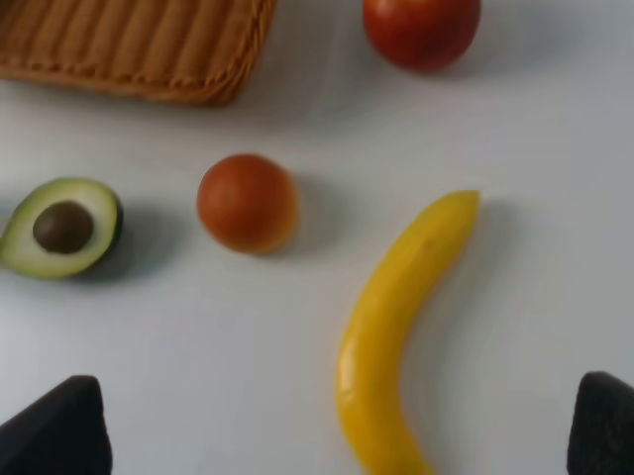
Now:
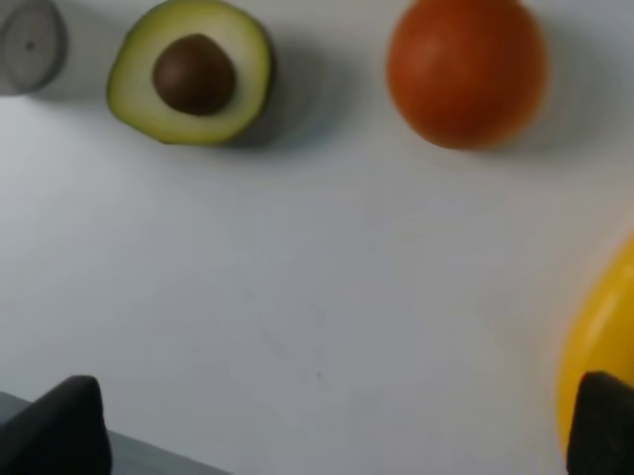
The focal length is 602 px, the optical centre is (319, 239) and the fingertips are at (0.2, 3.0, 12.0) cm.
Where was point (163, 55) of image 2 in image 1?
[41, 215]
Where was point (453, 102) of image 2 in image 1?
[236, 216]
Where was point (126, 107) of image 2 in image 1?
[13, 257]
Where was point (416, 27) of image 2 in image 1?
[211, 177]
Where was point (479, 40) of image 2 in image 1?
[247, 178]
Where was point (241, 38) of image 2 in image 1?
[97, 198]
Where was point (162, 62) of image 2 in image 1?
[40, 219]
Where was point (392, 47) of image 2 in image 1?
[199, 193]
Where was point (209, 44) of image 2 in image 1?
[74, 204]
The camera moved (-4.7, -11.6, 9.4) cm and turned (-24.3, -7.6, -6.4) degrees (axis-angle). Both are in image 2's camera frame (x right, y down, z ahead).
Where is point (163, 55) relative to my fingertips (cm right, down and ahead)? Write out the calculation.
Same point in image 1: (41, 215)
Lens distortion: small
Without the rotation = (41, 215) rotated by (24.3, 7.6, 6.4) degrees = (126, -84)
Disparity in y = -84 − 55 = -139 px
Pixels from centre = -84 − 239 = -323 px
Depth = (focal length × move down − pixels from centre × move ahead) / disparity = (602 × (-11.6) − (-323) × 9.4) / (-139) = (-6983.2 − (-3036.2)) / (-139) = -3947 / (-139) = 28.4 cm
Right of the camera ≈ -7.2 cm
Down from the camera ≈ -8.5 cm
From the fingertips = (right, down, depth) − fingertips = (-7.2, -8.5, 28.4) − (0.2, 3.0, 12.0) = (-7.4, -11.5, 16.4) cm
Between the fingers? no
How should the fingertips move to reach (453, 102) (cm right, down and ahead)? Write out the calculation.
Same point in image 1: (236, 216)
Lens distortion: small
Without the rotation = (236, 216) rotated by (24.3, 7.6, 6.4) degrees = (331, -65)
Disparity in y = -65 − 102 = -167 px
Pixels from centre = -65 − 239 = -304 px
Depth = (focal length × move down − pixels from centre × move ahead) / disparity = (602 × (-11.6) − (-304) × 9.4) / (-167) = (-6983.2 − (-2857.6)) / (-167) = -4125.6 / (-167) = 24.7 cm
Right of the camera = (x − centre x) × depth / focal length = (453 − 319) × 24.7 / 602 = 5.5 cm
Down from the camera = (y − centre y) × depth / focal length = (102 − 239) × 24.7 / 602 = -5.6 cm
From the fingertips = (right, down, depth) − fingertips = (5.5, -5.6, 24.7) − (0.2, 3.0, 12.0) = (5.3, -8.6, 12.7) cm
Between the fingers? no
